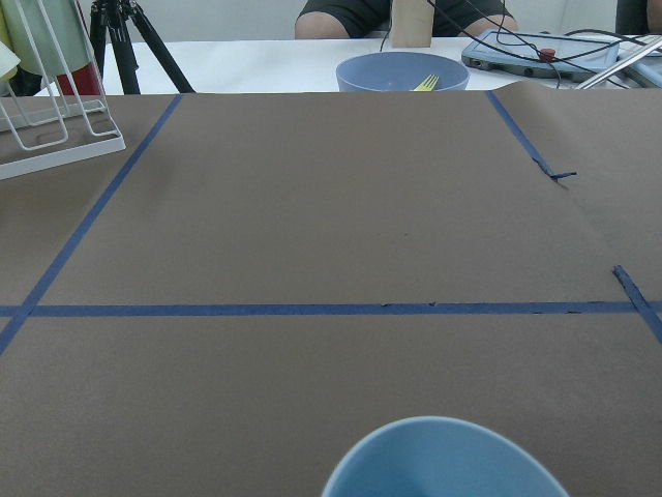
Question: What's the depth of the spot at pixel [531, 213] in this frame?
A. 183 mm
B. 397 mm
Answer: B

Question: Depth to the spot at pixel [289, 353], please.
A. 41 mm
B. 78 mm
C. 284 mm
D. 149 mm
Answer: C

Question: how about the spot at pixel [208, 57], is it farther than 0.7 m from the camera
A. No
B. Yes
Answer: B

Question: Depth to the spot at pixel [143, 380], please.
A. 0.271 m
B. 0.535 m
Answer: A

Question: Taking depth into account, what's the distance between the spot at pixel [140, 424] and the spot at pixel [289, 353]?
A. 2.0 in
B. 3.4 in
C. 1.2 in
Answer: B

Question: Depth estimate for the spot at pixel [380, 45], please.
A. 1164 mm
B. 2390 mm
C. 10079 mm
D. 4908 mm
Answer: A

